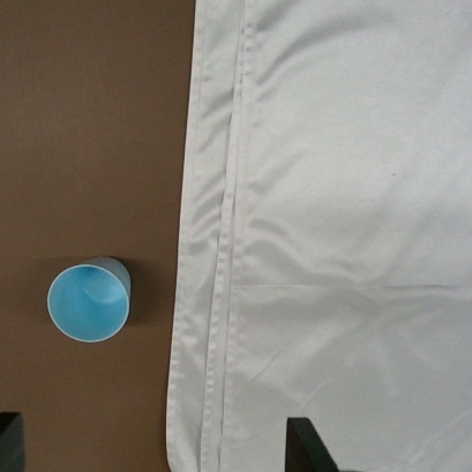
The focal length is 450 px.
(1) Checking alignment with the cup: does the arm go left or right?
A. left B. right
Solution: A. left
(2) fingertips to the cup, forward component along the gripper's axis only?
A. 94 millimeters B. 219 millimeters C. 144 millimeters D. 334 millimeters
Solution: D. 334 millimeters
